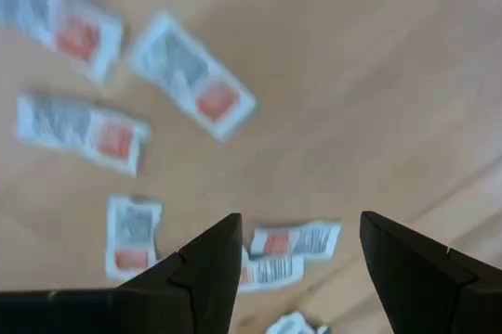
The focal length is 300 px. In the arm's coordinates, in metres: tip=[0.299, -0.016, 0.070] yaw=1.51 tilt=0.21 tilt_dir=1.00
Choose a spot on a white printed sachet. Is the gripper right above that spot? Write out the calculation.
White printed sachet: pixel (68, 24)
Going straight down, the gripper lands at: (265, 147)
Offset right in the picture ≈ -0.089 m
Offset up in the picture ≈ 0.066 m
Picture right, in the arm's axes = (cos(yaw), sin(yaw)) = (cos(1.51), sin(1.51)) = (0.061, 0.998)
Picture up, in the arm's axes = (-sin(yaw), cos(yaw)) = (-0.998, 0.061)
Move = offset right × picture right + offset up × picture up = -0.089 × (0.061, 0.998) + 0.066 × (-0.998, 0.061) = (-0.071, -0.085) m
Target = tip + move = (0.299, -0.016) + (-0.071, -0.085) = (0.228, -0.101) m
Length of the move = √((-0.071)² + (-0.085)²) = 0.111 m
Lined up (within 0.02 m)? 0.111 ≥ 0.02, so no
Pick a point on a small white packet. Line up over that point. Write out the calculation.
Small white packet: pixel (134, 217)
Going straight down, the gripper lands at: (265, 147)
Offset right in the picture ≈ -0.081 m
Offset up in the picture ≈ -0.040 m
Picture right, in the arm's axes = (cos(yaw), sin(yaw)) = (cos(1.51), sin(1.51)) = (0.061, 0.998)
Picture up, in the arm's axes = (-sin(yaw), cos(yaw)) = (-0.998, 0.061)
Move = offset right × picture right + offset up × picture up = -0.081 × (0.061, 0.998) + (-0.040) × (-0.998, 0.061) = (0.035, -0.083) m
Target = tip + move = (0.299, -0.016) + (0.035, -0.083) = (0.334, -0.099) m
Length of the move = √(0.035² + (-0.083)²) = 0.090 m
Lined up before the move (within 0.02 m)? 0.090 ≥ 0.02, so no
